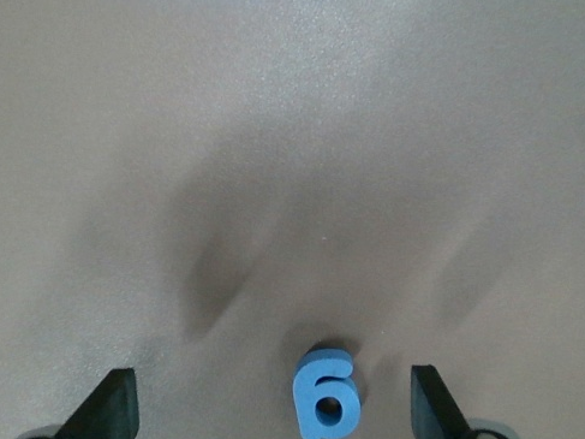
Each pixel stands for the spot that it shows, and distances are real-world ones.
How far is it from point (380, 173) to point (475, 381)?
0.298ft

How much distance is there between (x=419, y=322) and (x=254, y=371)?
0.07m

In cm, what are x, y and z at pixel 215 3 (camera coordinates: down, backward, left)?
(-7.4, -15.7, 2.6)

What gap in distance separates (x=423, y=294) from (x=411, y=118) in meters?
0.07

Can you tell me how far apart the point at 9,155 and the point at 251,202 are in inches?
3.47

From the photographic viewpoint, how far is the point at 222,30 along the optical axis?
15.9 centimetres

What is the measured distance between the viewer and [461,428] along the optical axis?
0.11m

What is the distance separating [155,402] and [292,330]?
0.202ft

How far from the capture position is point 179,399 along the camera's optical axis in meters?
0.18

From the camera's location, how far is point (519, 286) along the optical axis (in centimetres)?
17.4

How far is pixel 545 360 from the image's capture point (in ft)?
0.59

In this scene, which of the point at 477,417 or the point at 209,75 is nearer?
the point at 209,75

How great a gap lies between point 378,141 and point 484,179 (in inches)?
1.63

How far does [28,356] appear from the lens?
0.597 feet

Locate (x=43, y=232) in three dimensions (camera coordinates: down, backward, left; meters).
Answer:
(0.005, -0.173, 0.091)

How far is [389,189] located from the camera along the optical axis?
0.17 meters

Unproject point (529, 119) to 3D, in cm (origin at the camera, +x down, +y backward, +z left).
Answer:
(-3.6, -16.3, -8.5)

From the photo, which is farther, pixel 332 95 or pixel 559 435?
pixel 559 435

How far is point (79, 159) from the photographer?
168mm

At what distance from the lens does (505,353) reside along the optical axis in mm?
179
